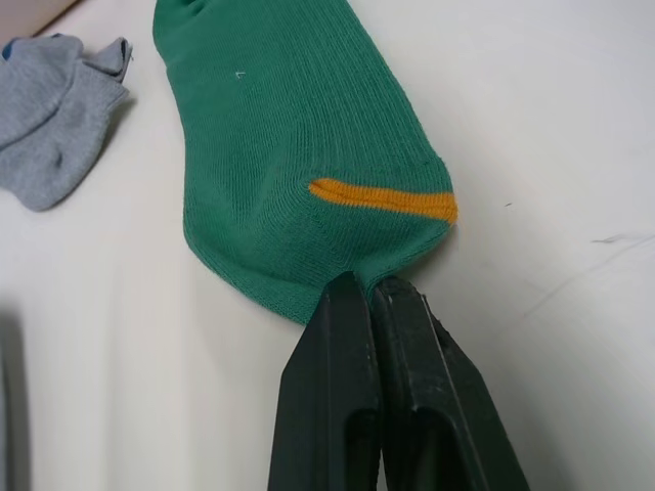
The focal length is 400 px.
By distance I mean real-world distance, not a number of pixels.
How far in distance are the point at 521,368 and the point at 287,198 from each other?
6.5cm

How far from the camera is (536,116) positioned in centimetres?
10.0

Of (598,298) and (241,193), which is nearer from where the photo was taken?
(598,298)

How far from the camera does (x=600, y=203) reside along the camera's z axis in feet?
0.29

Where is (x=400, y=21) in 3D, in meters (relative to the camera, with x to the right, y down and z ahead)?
(0.024, -0.072, 0.131)

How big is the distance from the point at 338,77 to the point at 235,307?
76 millimetres

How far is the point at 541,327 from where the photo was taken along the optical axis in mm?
83

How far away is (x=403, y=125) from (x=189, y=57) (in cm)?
11.8

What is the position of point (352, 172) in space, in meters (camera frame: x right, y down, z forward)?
(0.007, -0.018, 0.103)

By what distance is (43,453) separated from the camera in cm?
13.0

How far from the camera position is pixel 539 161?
0.315 ft

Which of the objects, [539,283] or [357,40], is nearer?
[539,283]

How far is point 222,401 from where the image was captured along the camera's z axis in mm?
108

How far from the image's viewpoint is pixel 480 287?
90 mm

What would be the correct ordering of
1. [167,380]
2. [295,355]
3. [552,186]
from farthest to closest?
[167,380] → [552,186] → [295,355]

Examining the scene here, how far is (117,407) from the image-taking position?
0.408 ft

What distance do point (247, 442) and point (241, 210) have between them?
0.211 ft

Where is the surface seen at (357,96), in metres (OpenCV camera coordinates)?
(0.009, -0.042, 0.117)

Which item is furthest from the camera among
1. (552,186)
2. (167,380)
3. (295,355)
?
(167,380)

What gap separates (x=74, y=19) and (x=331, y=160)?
0.886 feet

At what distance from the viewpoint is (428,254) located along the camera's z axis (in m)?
0.10

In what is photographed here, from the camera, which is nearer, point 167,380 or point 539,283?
point 539,283

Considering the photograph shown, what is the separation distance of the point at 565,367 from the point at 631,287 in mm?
21
